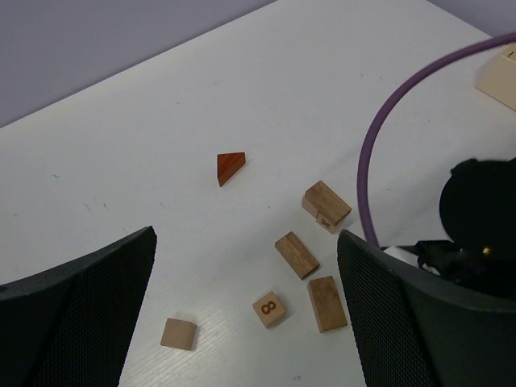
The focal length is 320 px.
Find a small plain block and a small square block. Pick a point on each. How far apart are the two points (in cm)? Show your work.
Small plain block: pixel (269, 308), depth: about 37.5 cm
Small square block: pixel (180, 332), depth: about 36.5 cm
Gap across the image: about 10.7 cm
Depth gap = 37.5 - 36.5 = 1.0 cm
Distance = sqrt(gap across the image^2 + depth gap^2) = sqrt(10.7^2 + 1.0^2) = 10.7 cm
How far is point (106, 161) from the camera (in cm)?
52.1
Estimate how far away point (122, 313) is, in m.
0.114
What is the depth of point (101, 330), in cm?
9.9
